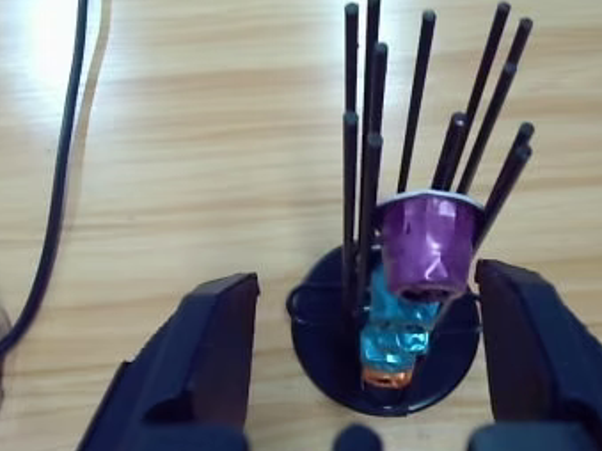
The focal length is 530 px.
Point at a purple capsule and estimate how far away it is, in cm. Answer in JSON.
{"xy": [425, 240], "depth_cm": 14.9}
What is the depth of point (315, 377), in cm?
29.7
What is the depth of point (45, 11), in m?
0.393
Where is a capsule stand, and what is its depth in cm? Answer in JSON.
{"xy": [327, 331], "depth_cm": 30.1}
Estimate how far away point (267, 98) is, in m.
0.372
